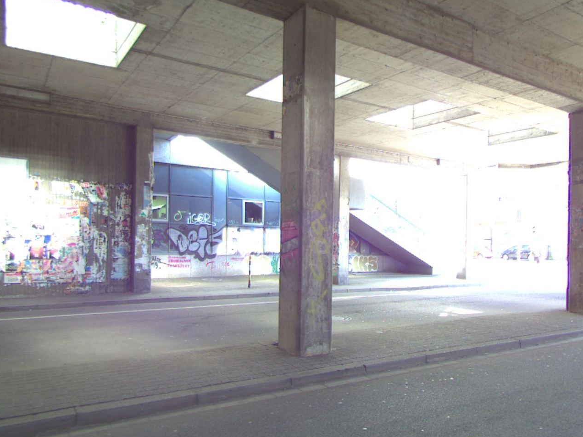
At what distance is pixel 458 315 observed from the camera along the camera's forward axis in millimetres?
8335

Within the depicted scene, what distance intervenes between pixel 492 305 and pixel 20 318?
32.9ft

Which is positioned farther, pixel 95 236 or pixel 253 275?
pixel 253 275

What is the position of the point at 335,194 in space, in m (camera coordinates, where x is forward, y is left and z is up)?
(16.19, -1.55, 0.82)

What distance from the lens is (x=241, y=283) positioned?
14410mm

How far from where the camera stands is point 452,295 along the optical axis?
12571 mm

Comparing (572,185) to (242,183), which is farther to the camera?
(242,183)

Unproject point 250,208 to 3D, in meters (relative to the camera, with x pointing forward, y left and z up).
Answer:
(24.36, 2.23, 0.52)

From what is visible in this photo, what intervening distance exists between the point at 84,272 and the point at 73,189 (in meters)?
2.10

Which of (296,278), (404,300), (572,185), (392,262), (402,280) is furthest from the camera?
(392,262)

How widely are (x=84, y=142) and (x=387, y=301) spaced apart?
28.7 ft

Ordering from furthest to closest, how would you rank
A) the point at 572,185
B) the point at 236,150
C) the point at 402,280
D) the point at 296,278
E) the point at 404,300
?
the point at 402,280 > the point at 236,150 > the point at 404,300 > the point at 572,185 > the point at 296,278

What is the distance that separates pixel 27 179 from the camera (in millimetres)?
11070

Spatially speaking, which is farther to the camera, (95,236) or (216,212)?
(216,212)

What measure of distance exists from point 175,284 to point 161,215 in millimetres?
3300

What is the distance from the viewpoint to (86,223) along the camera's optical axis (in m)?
11.8

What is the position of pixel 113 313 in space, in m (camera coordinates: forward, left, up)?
(8.87, 3.56, -1.83)

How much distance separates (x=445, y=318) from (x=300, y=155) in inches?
175

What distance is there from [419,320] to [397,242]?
1293 centimetres

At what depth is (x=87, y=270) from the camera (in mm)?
11752

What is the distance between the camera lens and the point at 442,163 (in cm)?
1927

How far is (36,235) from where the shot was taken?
11.1m

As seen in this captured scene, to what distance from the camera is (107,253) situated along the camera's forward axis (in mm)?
12022
